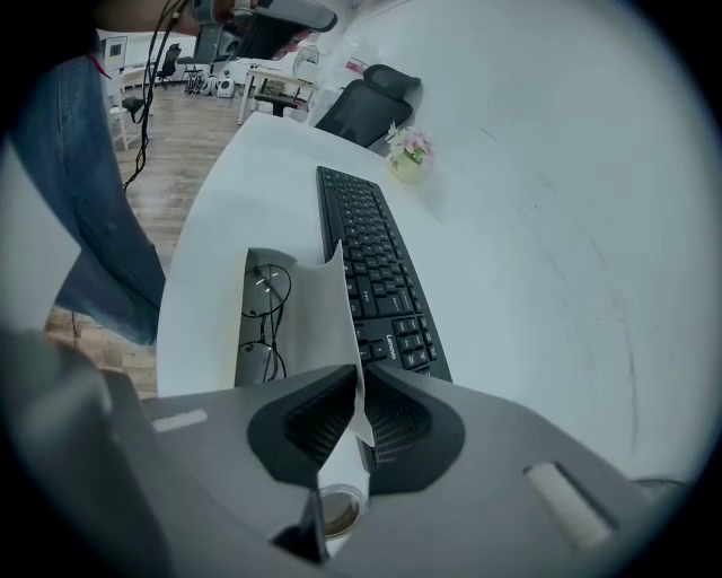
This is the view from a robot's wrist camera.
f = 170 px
Prompt: Depth to pixel 388,182, please.
Response: 45.0cm

Prompt: If you stretched a string from pixel 311,309 straight to pixel 240,199, how long would it be?
Response: 17.5cm

Prompt: Find the real distance, not the image one, between pixel 388,182 and pixel 361,332.
Response: 45.4cm

Prompt: What's the depth to pixel 257,334?
Response: 13.1cm

Prompt: checking depth order, pixel 361,332 or pixel 437,218 nearer the camera?
Response: pixel 361,332

Prompt: What's farther from the viewpoint: pixel 311,309 or pixel 428,340?
Response: pixel 428,340

Prompt: Depth of pixel 240,199 from the viewer?
Response: 18.0cm

